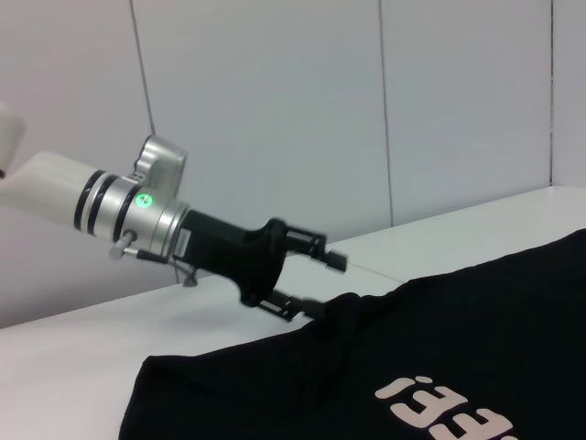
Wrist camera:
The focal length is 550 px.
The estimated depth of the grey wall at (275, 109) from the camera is 0.852m.
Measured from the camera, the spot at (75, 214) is 0.525m away.
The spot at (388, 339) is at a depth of 0.538m.
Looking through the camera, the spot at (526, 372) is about 0.457m away.
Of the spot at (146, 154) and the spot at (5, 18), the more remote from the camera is the spot at (5, 18).
